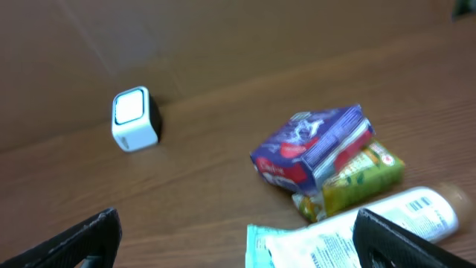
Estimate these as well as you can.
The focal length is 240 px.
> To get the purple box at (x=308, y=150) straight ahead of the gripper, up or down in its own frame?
Down.
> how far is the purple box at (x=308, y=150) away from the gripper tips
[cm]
20.0 cm.
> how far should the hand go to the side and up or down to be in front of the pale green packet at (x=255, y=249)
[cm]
Right by 2.3 cm / down by 18.2 cm.
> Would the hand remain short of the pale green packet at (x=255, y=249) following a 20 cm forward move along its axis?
Nope.
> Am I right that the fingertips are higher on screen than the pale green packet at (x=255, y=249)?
Yep.
